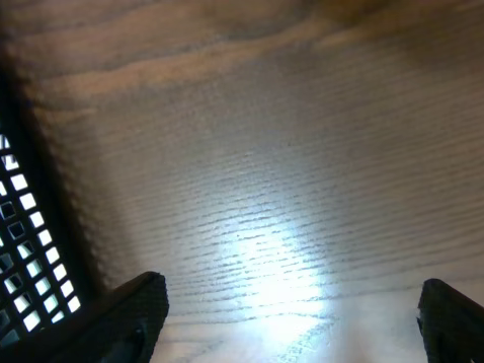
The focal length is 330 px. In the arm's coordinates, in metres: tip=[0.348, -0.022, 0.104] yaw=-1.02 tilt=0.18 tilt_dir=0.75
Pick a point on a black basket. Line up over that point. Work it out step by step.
Black basket: pixel (31, 278)
Spot straight below the gripper: (298, 191)
Error right in the image ≈ -0.150 m
Error up in the image ≈ -0.043 m
Image right, in the arm's axes = (cos(yaw), sin(yaw)) = (cos(-1.02), sin(-1.02)) = (0.523, -0.852)
Image up, in the arm's axes = (-sin(yaw), cos(yaw)) = (0.852, 0.523)
Move = error right × image right + error up × image up = -0.150 × (0.523, -0.852) + (-0.043) × (0.852, 0.523) = (-0.115, 0.105) m
Goal = tip + move = (0.348, -0.022) + (-0.115, 0.105) = (0.233, 0.083) m
Distance to move = √((-0.115)² + 0.105²) = 0.156 m
Lined up to begin with (within 0.02 m)? 0.156 ≥ 0.02, so no
